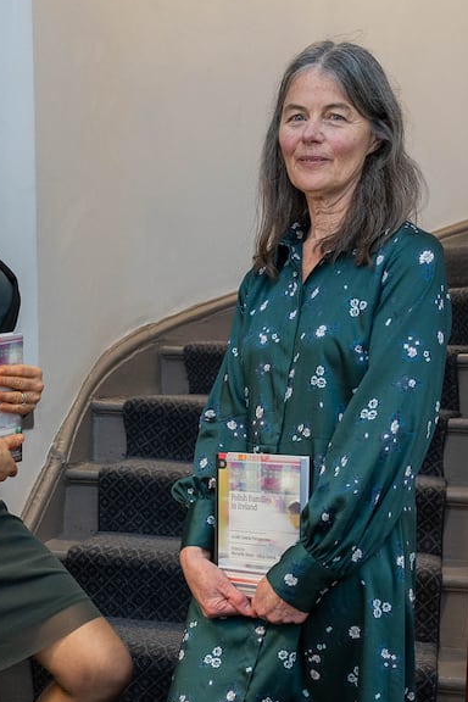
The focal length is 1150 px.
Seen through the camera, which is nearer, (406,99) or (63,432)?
(63,432)

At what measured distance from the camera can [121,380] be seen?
11.6ft

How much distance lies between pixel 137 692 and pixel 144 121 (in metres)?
2.14

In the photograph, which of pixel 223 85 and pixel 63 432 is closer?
pixel 63 432

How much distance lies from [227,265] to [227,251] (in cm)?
5

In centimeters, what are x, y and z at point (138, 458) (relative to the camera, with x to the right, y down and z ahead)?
(-27, 30, 322)

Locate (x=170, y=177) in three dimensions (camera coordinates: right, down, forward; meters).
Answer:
(-0.22, -0.59, 4.02)

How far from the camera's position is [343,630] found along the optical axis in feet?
5.38

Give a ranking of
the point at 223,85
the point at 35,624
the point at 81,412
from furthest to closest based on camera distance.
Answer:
the point at 223,85
the point at 81,412
the point at 35,624

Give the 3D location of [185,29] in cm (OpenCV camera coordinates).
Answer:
(-17, -110, 411)

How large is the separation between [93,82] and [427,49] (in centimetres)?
153

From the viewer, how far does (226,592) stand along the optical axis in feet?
5.60

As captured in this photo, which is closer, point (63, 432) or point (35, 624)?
point (35, 624)

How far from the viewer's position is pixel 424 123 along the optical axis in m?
4.40

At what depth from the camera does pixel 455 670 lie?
2.25 metres

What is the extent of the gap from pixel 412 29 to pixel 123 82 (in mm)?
1229

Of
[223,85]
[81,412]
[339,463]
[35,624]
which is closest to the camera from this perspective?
[339,463]

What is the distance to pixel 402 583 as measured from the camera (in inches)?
65.2

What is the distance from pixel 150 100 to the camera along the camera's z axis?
3965mm

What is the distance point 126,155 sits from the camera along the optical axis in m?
3.77

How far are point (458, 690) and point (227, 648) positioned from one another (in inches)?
27.9

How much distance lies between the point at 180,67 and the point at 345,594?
280 centimetres

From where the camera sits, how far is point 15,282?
208cm
